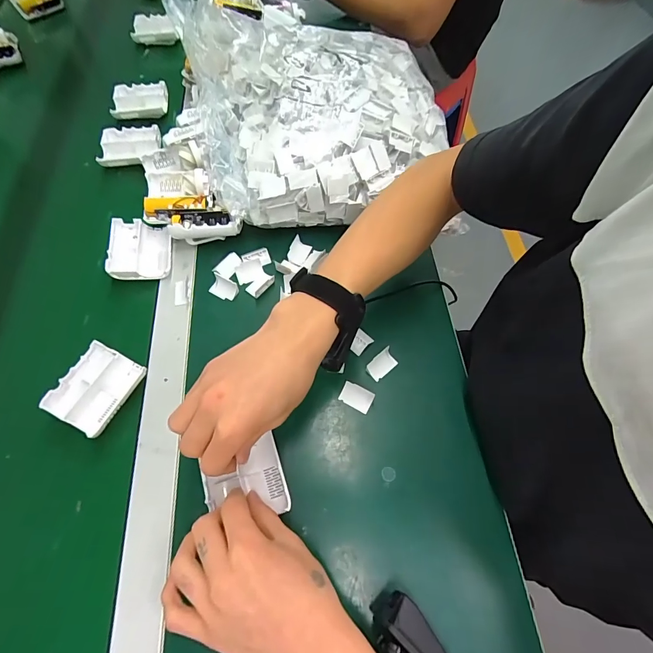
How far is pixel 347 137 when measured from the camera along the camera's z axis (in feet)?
1.381

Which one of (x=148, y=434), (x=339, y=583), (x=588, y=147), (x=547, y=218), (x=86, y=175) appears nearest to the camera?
(x=588, y=147)

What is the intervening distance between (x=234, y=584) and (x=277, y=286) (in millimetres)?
298

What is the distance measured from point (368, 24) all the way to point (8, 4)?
2.226ft

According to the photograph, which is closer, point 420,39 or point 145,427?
point 145,427

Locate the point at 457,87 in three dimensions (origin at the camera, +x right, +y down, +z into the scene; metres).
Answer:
(0.357, -0.653, 1.014)

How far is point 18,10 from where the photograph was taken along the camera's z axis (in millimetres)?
705

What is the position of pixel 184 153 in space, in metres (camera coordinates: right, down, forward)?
(-0.181, -0.220, 0.472)

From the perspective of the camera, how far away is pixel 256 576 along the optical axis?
241 millimetres

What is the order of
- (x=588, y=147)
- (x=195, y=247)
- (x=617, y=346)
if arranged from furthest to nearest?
(x=195, y=247)
(x=588, y=147)
(x=617, y=346)

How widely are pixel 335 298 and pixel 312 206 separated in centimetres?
16.9

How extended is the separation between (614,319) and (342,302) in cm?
18.2

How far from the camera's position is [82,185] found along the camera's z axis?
1.755 feet

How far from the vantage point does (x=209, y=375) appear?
0.965 feet

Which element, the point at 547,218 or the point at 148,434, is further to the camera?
the point at 148,434

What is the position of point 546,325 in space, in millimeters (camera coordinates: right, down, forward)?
(156, -1, 262)

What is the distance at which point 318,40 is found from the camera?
1.626 feet

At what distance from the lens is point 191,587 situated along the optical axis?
0.256 metres

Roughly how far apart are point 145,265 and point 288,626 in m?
0.385

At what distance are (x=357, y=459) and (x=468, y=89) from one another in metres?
1.118

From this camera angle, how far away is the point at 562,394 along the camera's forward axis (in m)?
0.247

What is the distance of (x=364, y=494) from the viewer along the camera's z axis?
0.346 meters

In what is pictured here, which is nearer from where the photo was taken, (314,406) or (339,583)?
(339,583)
